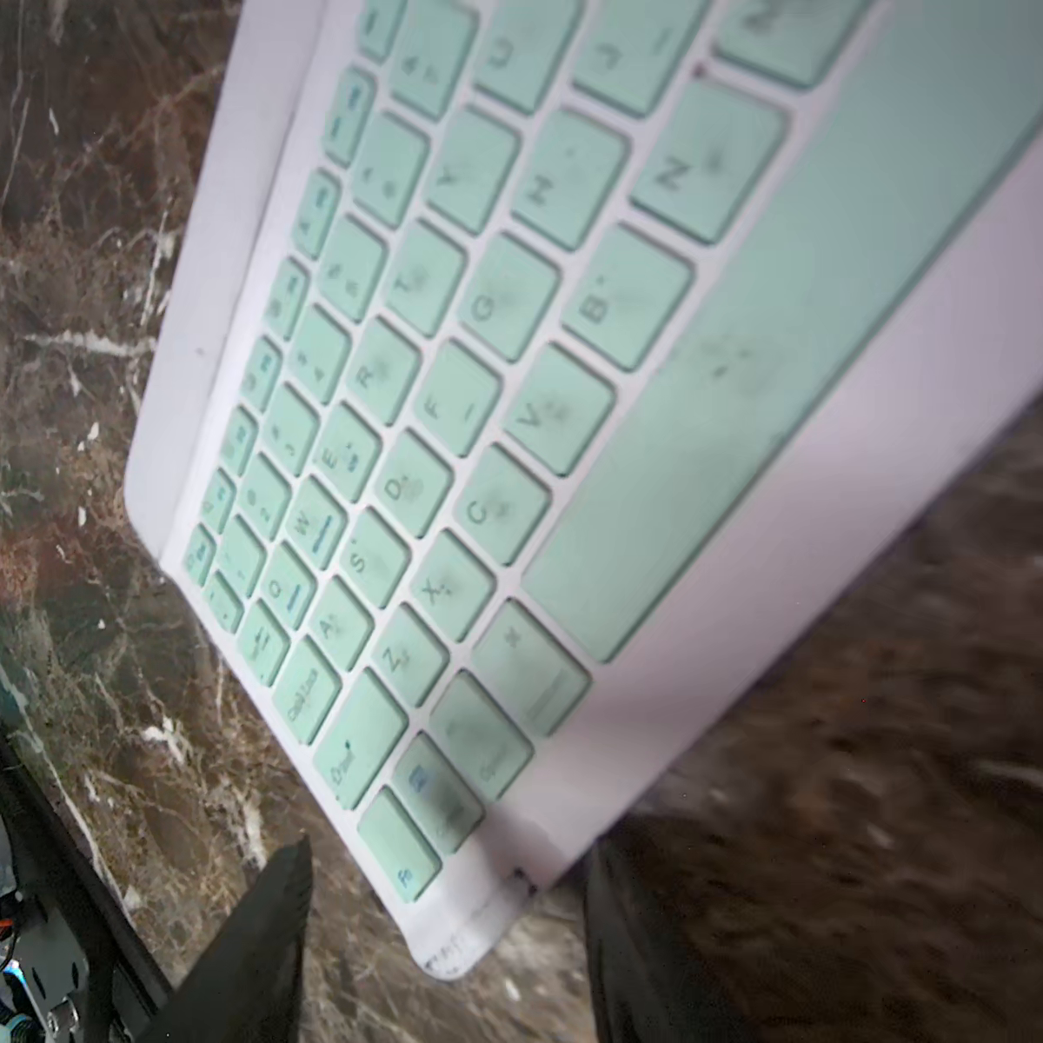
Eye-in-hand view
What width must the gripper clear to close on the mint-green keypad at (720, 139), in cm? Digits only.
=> 1.4
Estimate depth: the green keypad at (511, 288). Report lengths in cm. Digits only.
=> 9.3
